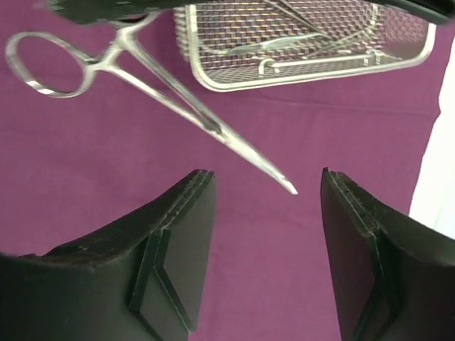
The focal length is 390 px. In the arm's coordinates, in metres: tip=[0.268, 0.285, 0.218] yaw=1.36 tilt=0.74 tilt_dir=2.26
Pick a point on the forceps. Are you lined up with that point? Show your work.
Forceps: at (152, 81)
Going straight down, the gripper lands at: (139, 78)
Error right in the picture ≈ 0.010 m
Error up in the picture ≈ -0.004 m
Picture right, in the arm's axes = (cos(yaw), sin(yaw)) = (cos(1.36), sin(1.36)) = (0.209, 0.978)
Picture up, in the arm's axes = (-sin(yaw), cos(yaw)) = (-0.978, 0.209)
Move = error right × picture right + error up × picture up = 0.010 × (0.209, 0.978) + (-0.004) × (-0.978, 0.209) = (0.006, 0.009) m
Target = tip + move = (0.268, 0.285) + (0.006, 0.009) = (0.274, 0.294) m
Length of the move = √(0.006² + 0.009²) = 0.011 m
Lined up (within 0.02 m)? 0.011 < 0.02, so yes
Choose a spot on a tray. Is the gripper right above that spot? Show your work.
Tray: at (404, 58)
Going straight down, the gripper lands at: (139, 78)
Error right in the picture ≈ 0.245 m
Error up in the picture ≈ 0.007 m
Picture right, in the arm's axes = (cos(yaw), sin(yaw)) = (cos(1.36), sin(1.36)) = (0.209, 0.978)
Picture up, in the arm's axes = (-sin(yaw), cos(yaw)) = (-0.978, 0.209)
Move = error right × picture right + error up × picture up = 0.245 × (0.209, 0.978) + 0.007 × (-0.978, 0.209) = (0.044, 0.241) m
Target = tip + move = (0.268, 0.285) + (0.044, 0.241) = (0.312, 0.526) m
Length of the move = √(0.044² + 0.241²) = 0.245 m
Lined up (within 0.02 m)? 0.245 ≥ 0.02, so no
